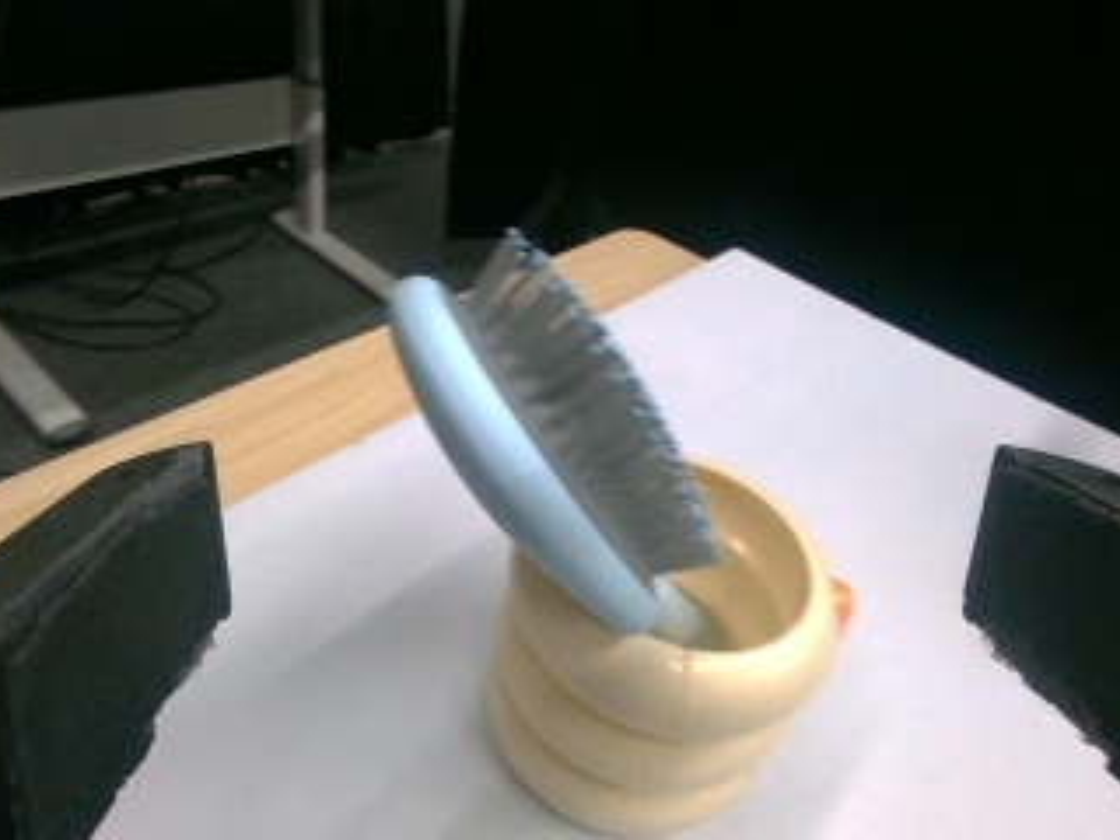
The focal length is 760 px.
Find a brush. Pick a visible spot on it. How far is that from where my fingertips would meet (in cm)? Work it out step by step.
Where the fingertips would meet: pixel (593, 470), depth ≈ 11.4 cm
Brush: pixel (547, 425), depth ≈ 14.0 cm
Ahead = object depth − fingertip depth = 14.0 − 11.4 = 2.6 cm
Right of the fingertips ≈ -0.6 cm
Down from the fingertips ≈ -0.7 cm
Total distance = √(ahead² + right² + down²) = √(2.6² + (-0.6)² + (-0.7)²) = 2.8 cm
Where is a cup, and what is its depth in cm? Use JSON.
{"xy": [638, 722], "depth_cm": 21.1}
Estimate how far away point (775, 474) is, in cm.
42.8
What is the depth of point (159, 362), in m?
1.434
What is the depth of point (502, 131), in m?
1.566
